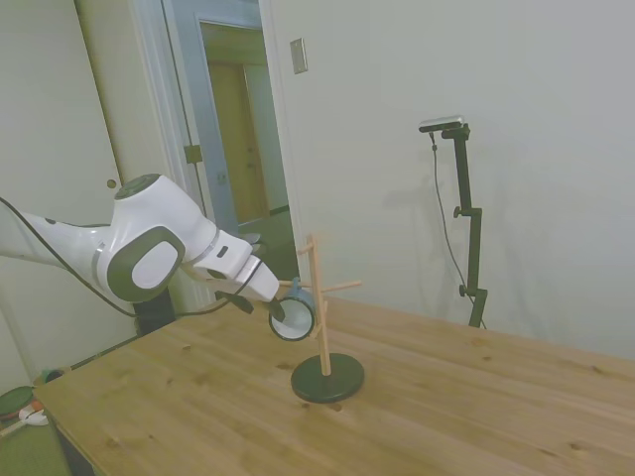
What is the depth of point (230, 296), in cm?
74.7
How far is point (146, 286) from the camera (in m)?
0.523
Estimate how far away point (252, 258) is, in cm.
61.8
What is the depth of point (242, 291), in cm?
66.1
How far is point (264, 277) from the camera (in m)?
0.623
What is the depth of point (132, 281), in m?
0.510
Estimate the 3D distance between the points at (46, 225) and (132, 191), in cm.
12.9
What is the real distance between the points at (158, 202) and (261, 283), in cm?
19.4
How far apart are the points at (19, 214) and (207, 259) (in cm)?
24.6
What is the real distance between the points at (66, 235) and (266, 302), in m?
0.319
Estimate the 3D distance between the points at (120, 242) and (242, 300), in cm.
30.2
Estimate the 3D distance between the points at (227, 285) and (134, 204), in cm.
21.5
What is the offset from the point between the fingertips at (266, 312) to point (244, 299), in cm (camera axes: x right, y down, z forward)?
-4.4, -2.4, 0.7
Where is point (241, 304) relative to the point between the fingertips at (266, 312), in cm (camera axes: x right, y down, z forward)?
-4.9, -1.5, 0.2
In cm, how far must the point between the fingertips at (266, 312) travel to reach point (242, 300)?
5.3
